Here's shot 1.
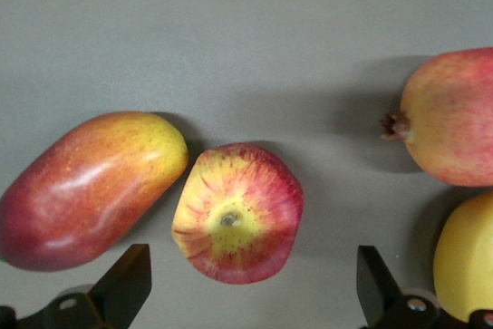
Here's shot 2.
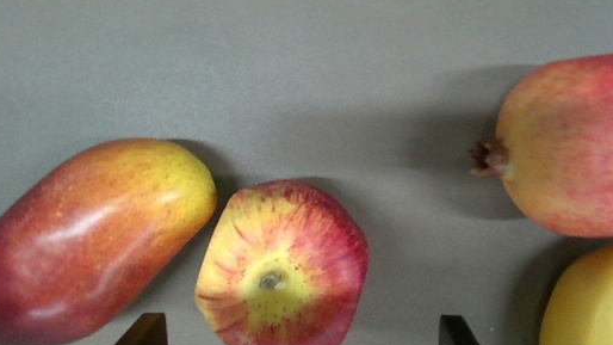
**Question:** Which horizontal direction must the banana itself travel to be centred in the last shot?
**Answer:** Left.

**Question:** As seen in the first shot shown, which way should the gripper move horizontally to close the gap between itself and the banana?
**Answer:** Right.

